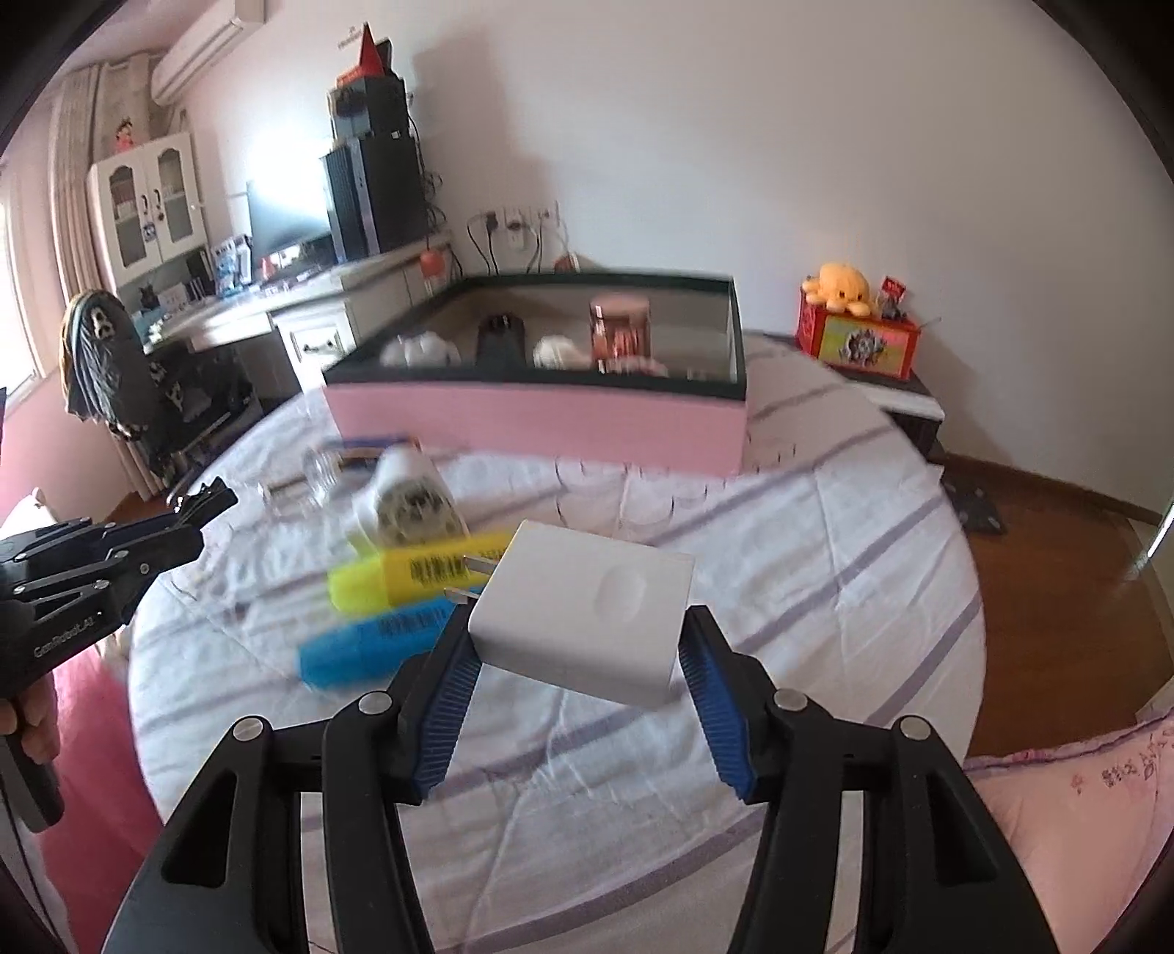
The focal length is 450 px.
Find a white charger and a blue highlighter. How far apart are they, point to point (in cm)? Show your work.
White charger: pixel (588, 612), depth ≈ 10.4 cm
Blue highlighter: pixel (375, 645), depth ≈ 15.8 cm
Offset in the image plane ≈ 8.7 cm
Depth offset = 15.8 - 10.4 = 5.4 cm
Distance = √(offset in the image plane² + depth offset²) = √(8.7² + 5.4²) = 10.2 cm
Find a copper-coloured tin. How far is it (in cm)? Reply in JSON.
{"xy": [619, 326], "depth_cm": 30.7}
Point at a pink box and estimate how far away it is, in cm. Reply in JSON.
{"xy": [536, 419], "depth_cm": 25.2}
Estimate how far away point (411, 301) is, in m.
1.15
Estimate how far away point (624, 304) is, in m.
0.31
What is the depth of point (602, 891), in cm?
9.7
